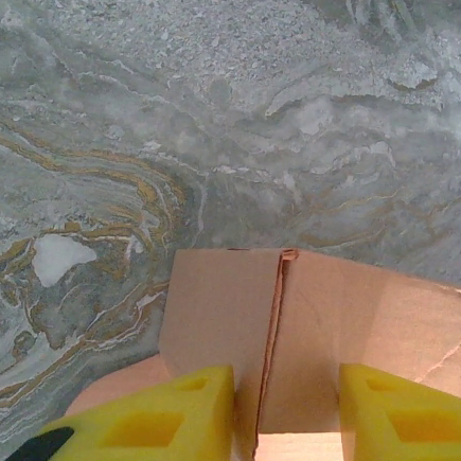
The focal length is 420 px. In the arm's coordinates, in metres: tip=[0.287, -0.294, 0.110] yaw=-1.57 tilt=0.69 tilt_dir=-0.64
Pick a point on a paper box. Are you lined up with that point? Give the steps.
Paper box: at (286, 315)
Going straight down, the gripper lands at: (284, 388)
Error right in the picture ~ -0.003 m
Error up in the picture ~ 0.017 m
Picture right, in the arm's axes = (cos(yaw), sin(yaw)) = (cos(-1.57), sin(-1.57)) = (0.001, -1.000)
Picture up, in the arm's axes = (-sin(yaw), cos(yaw)) = (1.000, 0.001)
Move = error right * picture right + error up * picture up = -0.003 * (0.001, -1.000) + 0.017 * (1.000, 0.001) = (0.017, 0.003) m
Goal = tip + move = (0.287, -0.294) + (0.017, 0.003) = (0.304, -0.291) m
Distance to move = sqrt(0.017**2 + 0.003**2) = 0.017 m
Lined up (within 0.02 m)? 0.017 < 0.02, so yes
